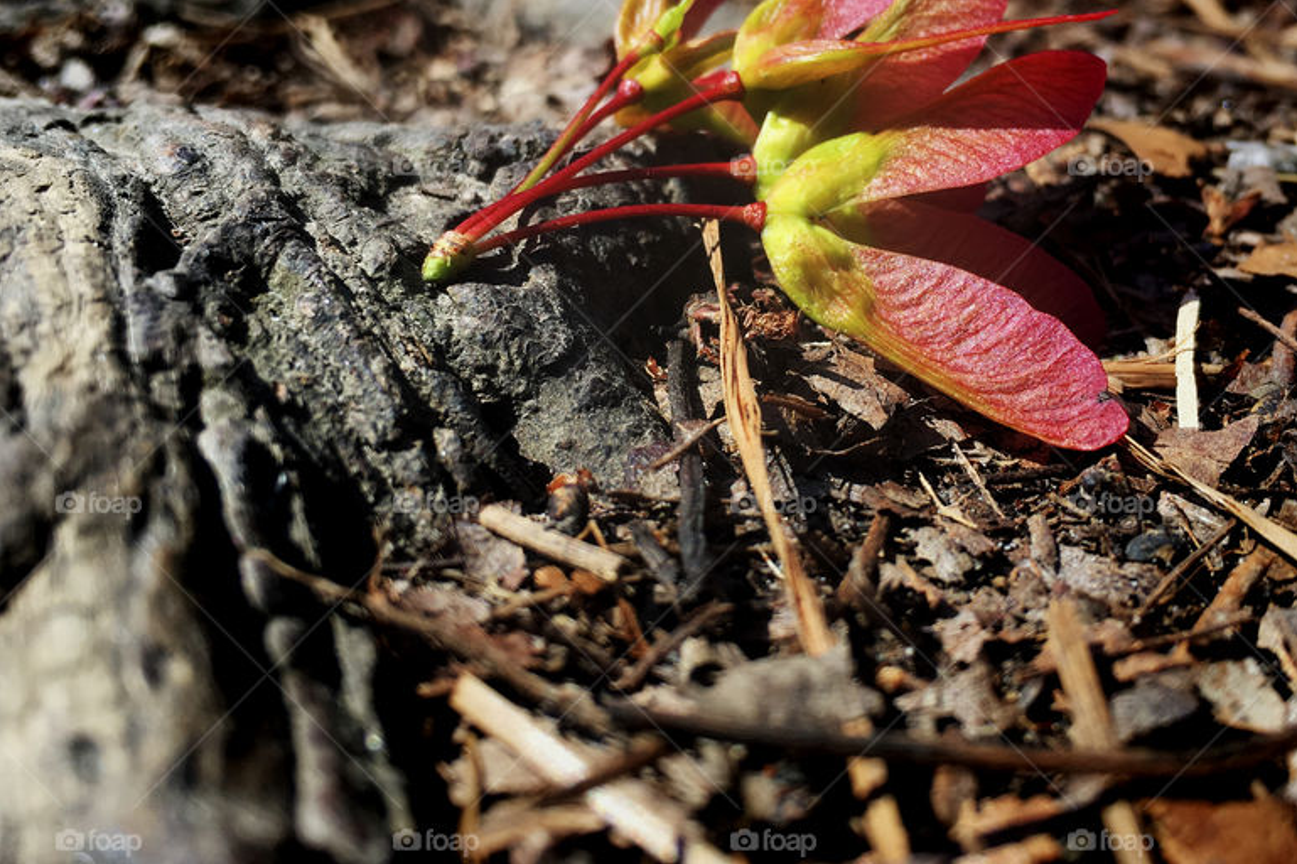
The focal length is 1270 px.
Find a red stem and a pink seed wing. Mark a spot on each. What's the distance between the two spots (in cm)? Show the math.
Red stem: at (635, 213), depth ≈ 8.6 cm
Pink seed wing: at (987, 350), depth ≈ 7.9 cm
Gap across the image ≈ 2.4 cm
Depth gap = 8.6 - 7.9 = 0.7 cm
Distance = √(gap across the image² + depth gap²) = √(2.4² + 0.7²) = 2.5 cm
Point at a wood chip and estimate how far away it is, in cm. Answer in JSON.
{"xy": [552, 542], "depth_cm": 7.5}
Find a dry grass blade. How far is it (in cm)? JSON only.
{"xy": [788, 556], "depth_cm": 7.4}
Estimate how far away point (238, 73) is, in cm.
12.5
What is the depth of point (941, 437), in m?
0.085
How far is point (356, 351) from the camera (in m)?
0.078
